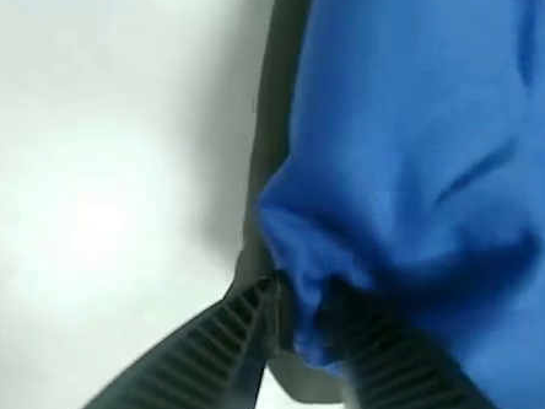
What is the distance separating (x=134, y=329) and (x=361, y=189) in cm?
9.5

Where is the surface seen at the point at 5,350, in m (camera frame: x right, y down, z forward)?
(-0.085, 0.047, 0.187)

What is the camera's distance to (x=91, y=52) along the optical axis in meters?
0.16

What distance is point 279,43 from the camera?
0.16 metres

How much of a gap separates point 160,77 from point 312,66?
52mm

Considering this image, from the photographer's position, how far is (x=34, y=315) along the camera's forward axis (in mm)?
183

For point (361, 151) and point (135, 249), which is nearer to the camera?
point (361, 151)

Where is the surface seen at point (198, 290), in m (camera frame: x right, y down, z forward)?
(-0.024, 0.028, 0.180)

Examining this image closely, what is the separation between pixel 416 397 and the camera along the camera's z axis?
89 mm

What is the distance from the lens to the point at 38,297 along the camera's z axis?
182 millimetres

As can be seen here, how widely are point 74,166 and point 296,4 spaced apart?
0.264ft

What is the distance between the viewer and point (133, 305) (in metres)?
0.18

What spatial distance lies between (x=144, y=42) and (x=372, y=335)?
106mm

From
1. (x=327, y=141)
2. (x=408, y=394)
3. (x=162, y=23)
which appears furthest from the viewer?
(x=162, y=23)

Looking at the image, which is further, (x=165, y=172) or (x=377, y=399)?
(x=165, y=172)

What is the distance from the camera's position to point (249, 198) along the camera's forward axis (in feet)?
0.56

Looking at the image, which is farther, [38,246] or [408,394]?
[38,246]

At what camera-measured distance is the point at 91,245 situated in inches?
6.98

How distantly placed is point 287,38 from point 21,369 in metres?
0.14

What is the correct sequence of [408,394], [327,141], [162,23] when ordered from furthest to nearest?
[162,23], [327,141], [408,394]

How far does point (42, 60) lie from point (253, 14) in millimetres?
61

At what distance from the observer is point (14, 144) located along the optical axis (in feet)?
0.56

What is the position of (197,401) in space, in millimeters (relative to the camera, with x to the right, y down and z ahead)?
(-12, 32, 92)
